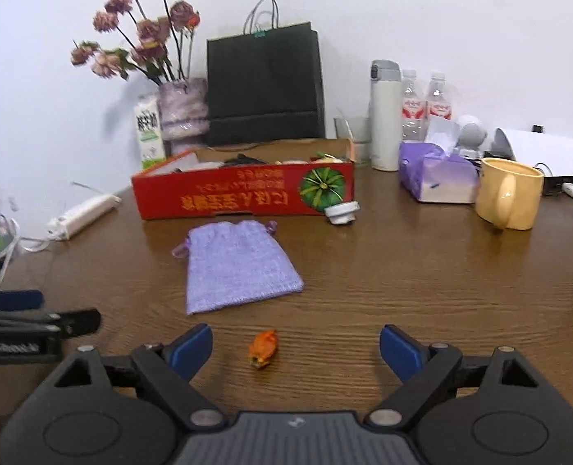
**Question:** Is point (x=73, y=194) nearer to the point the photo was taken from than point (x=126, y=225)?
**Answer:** no

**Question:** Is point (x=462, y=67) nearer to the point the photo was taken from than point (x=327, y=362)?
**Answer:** no

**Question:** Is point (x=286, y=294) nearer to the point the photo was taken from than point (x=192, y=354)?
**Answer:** no

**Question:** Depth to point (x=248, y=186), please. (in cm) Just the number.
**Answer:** 39

